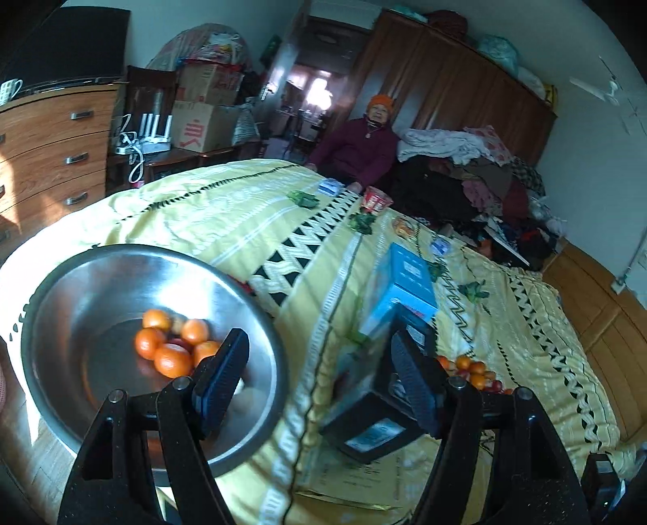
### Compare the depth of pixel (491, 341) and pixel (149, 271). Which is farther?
Pixel (491, 341).

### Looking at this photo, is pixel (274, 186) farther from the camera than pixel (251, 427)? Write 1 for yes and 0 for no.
1

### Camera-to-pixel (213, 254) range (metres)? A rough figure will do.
Approx. 0.45 m.

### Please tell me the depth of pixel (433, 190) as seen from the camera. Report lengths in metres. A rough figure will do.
Approx. 1.48 m.

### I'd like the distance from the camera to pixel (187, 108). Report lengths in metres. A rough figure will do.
Approx. 1.14 m.

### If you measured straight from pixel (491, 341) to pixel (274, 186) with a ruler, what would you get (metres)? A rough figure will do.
Approx. 0.92 m.

